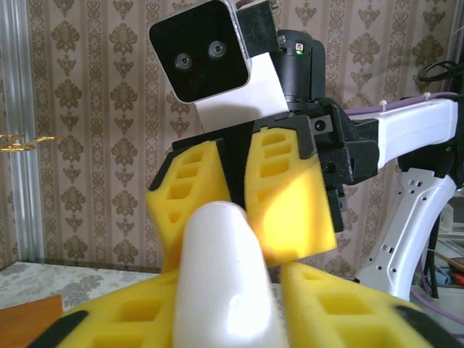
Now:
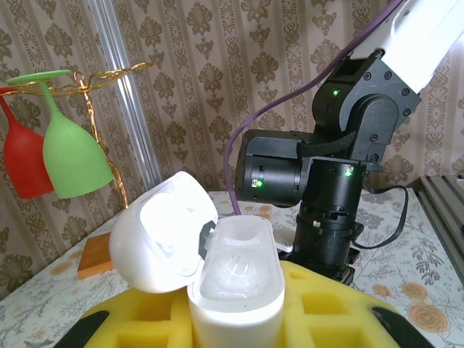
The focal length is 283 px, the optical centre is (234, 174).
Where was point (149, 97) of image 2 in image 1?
[50, 156]
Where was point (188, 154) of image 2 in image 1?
[83, 224]
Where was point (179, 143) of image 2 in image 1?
[75, 210]
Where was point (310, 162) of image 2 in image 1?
hidden
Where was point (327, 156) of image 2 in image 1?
hidden
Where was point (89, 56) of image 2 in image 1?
out of view
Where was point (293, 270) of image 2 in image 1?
moved
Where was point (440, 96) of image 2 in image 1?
hidden
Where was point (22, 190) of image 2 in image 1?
out of view
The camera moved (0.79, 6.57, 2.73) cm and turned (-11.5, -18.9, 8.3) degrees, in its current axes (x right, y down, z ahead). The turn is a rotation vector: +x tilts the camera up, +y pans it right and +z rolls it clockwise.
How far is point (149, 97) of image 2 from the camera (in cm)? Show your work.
Match in image 1: (50, 156)
Lens distortion: small
With the camera's turn undone = (50, 156) rotated by (11.5, 18.9, -8.3) degrees = (156, 122)
Parallax in y = 122 - 97 = 25 px
Pixels from centre = 122 - 174 = -52 px
Depth = (focal length * move down - pixels from centre * move ahead) / parallax = (283 * 6.57 - (-52) * 2.73) / 25 = (1859.31 - (-141.96)) / 25 = 2001.27 / 25 = 80.1 cm
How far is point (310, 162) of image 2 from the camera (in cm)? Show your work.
Match in image 1: hidden, so can't triangulate
Estimated depth ~ 27.0 cm
